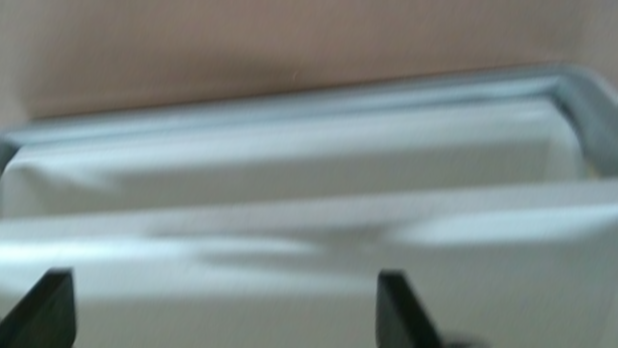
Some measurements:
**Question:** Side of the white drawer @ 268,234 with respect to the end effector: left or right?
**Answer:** right

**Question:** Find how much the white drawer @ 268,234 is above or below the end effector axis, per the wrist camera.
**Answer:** up by 22 millimetres

